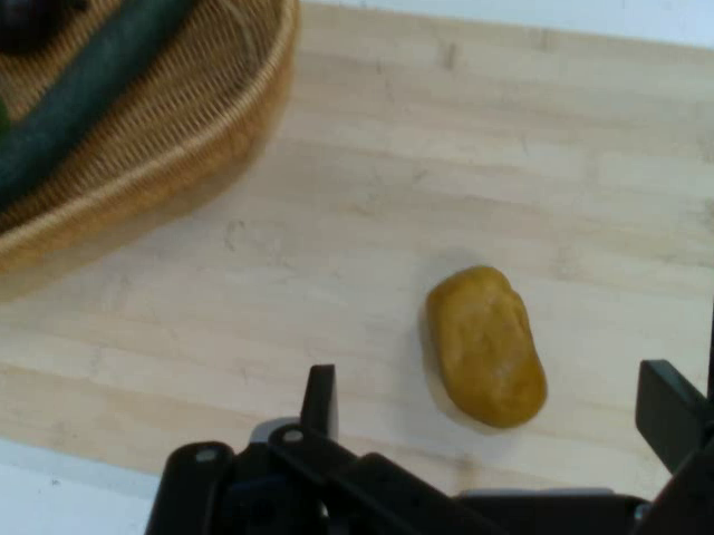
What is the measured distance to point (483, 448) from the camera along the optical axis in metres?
0.397

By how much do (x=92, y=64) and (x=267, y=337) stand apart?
21.2 centimetres

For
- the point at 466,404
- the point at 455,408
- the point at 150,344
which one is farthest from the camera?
the point at 150,344

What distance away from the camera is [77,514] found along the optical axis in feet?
1.346

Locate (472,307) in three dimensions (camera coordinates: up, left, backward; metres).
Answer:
(-0.022, -0.064, -0.378)

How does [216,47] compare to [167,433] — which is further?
[216,47]

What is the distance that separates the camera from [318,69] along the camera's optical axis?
499 mm

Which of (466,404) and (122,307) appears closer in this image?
(466,404)

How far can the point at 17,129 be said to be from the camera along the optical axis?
1.362 ft

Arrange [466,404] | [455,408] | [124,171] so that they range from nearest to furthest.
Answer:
[466,404], [455,408], [124,171]

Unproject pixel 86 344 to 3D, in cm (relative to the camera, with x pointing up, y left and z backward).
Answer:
(-5.1, 17.6, -44.2)

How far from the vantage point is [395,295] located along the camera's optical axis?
0.434 metres

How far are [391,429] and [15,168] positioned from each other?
0.899 ft

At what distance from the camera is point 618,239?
43.4 centimetres

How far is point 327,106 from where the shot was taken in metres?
0.488

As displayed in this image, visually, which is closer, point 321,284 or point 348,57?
point 321,284

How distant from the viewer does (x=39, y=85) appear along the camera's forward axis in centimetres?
50.7

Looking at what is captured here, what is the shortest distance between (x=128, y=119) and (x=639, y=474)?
406mm

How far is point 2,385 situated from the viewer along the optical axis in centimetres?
43.8

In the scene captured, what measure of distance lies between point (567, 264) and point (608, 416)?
96 millimetres

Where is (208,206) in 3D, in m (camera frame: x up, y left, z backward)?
(0.042, 0.104, -0.468)

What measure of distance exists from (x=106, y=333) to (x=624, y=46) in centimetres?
40.9

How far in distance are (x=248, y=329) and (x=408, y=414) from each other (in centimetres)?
11.6
